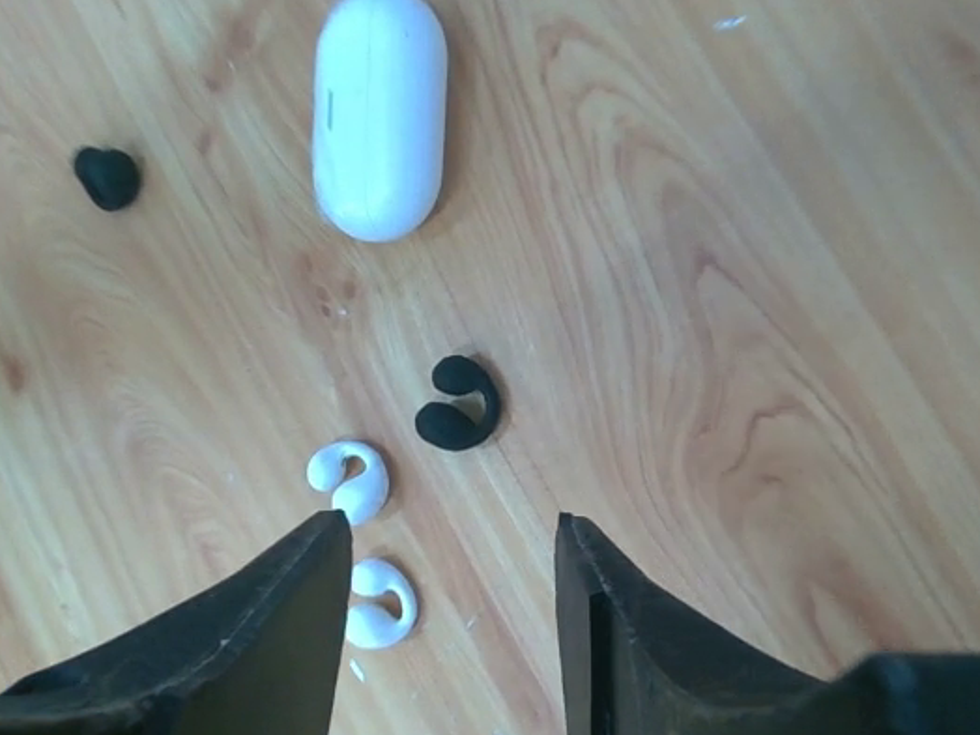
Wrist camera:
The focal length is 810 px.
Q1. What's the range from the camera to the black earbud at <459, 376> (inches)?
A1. 9.0 in from the camera.

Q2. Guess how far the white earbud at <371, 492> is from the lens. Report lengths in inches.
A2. Around 9.8 in.

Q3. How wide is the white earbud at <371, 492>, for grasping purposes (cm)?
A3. roughly 2.6 cm

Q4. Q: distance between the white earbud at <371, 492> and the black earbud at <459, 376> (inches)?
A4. About 1.9 in.

